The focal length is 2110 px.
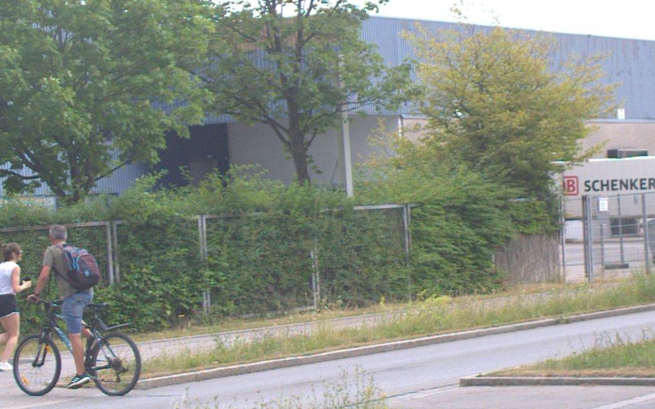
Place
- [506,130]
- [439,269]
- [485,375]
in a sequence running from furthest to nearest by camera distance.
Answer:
[506,130]
[439,269]
[485,375]

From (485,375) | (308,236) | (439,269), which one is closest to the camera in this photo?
(485,375)

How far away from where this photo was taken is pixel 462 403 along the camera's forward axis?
18.6 m

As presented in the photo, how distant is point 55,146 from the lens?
33.4 metres

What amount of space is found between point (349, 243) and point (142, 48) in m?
5.55

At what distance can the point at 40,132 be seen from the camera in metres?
32.3

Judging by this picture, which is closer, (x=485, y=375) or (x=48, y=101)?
(x=485, y=375)

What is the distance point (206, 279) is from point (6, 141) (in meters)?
3.91

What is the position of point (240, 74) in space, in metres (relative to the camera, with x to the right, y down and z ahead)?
(-1.57, -2.32, 38.11)

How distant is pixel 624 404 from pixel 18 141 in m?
16.2

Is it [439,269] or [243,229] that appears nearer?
[243,229]

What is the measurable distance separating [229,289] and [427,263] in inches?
228

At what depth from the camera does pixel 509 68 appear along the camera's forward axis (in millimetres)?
42234

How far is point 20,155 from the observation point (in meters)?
33.1

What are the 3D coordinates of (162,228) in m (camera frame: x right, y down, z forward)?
(-2.53, 0.37, 32.47)

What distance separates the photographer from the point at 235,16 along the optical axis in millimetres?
33576

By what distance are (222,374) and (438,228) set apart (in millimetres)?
15378

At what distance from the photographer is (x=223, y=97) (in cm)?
3479

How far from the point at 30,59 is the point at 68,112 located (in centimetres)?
98

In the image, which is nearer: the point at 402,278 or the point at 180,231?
the point at 180,231

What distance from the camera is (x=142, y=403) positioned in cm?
2073

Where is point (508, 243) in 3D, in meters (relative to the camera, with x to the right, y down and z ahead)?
(3.42, 0.74, 40.10)

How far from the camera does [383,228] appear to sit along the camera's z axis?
37.0 metres
